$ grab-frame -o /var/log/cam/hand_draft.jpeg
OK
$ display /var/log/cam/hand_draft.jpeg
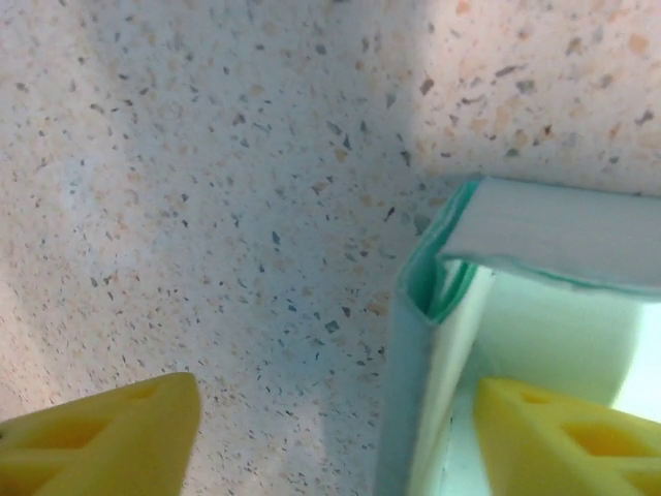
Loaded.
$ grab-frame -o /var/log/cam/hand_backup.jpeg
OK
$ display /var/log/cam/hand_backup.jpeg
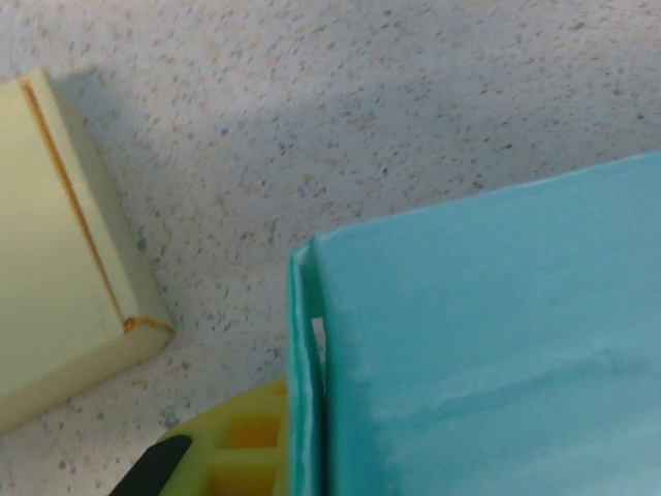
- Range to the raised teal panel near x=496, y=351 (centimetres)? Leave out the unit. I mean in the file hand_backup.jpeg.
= 8.9
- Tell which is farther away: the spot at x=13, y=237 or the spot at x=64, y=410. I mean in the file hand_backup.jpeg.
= spot at x=64, y=410
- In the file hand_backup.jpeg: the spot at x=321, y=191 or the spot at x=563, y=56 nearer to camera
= spot at x=321, y=191
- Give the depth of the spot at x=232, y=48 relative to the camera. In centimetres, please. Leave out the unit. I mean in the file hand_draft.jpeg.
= 8.8
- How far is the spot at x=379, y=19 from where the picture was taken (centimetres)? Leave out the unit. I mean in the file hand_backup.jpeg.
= 21.1
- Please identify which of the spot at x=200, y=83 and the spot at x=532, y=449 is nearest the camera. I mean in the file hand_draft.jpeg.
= spot at x=532, y=449
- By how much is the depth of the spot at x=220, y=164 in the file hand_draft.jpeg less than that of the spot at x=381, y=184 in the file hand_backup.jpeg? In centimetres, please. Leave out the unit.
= 8.3
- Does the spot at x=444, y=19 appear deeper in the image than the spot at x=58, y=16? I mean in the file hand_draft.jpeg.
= no
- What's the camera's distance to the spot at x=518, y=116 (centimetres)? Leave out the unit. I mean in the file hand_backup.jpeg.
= 20.3
